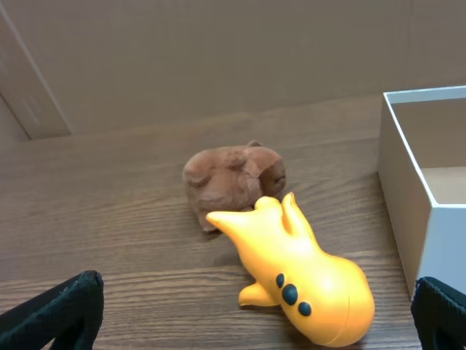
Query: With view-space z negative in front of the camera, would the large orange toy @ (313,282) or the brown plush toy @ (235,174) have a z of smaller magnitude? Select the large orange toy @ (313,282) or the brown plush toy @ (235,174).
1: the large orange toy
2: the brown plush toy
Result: 1: the large orange toy
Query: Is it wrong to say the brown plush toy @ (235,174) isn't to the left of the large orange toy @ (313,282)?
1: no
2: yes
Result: 2: yes
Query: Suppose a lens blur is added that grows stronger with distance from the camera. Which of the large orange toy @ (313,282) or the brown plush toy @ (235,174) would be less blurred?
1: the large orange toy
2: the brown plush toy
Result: 1: the large orange toy
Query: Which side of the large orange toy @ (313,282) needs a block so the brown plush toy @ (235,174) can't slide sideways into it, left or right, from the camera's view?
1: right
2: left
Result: 2: left
